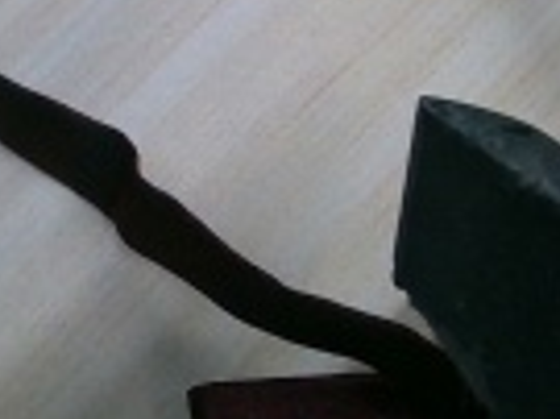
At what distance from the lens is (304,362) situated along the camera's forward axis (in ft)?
0.49

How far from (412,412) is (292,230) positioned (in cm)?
3.4

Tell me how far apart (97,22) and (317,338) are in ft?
0.22

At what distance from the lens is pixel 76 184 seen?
0.491 feet

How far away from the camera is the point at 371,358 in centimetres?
14.8

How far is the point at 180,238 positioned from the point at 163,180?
12mm

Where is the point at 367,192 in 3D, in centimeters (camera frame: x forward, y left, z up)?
(16.1, -1.4, 0.3)

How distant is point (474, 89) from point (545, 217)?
0.09 m

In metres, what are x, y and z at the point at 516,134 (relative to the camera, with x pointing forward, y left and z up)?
(0.099, -0.023, 0.008)

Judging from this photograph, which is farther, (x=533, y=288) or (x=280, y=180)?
(x=280, y=180)

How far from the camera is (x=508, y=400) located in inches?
3.72

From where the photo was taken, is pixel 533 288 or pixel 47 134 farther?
pixel 47 134

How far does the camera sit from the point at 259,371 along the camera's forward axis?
14.7 cm

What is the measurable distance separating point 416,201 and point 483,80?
7.0 cm

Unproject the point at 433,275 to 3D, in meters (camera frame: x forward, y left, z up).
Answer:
(0.106, -0.016, -0.007)

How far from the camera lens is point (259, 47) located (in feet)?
0.55

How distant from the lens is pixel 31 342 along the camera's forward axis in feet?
0.46

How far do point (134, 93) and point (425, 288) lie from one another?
0.07 metres

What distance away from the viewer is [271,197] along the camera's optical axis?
6.20 inches

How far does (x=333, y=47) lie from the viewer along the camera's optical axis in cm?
17.0
